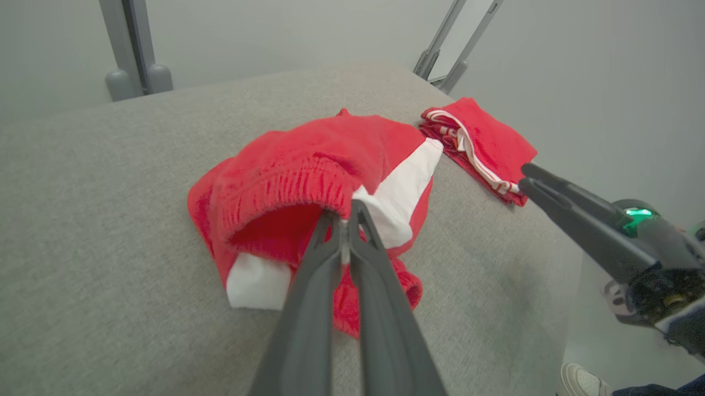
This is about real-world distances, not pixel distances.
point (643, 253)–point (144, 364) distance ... 0.283 metres.
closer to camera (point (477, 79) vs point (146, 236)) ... Point (146, 236).
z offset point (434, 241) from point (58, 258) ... 0.102 metres.
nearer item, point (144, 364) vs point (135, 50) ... Point (144, 364).
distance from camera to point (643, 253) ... 0.141 metres.
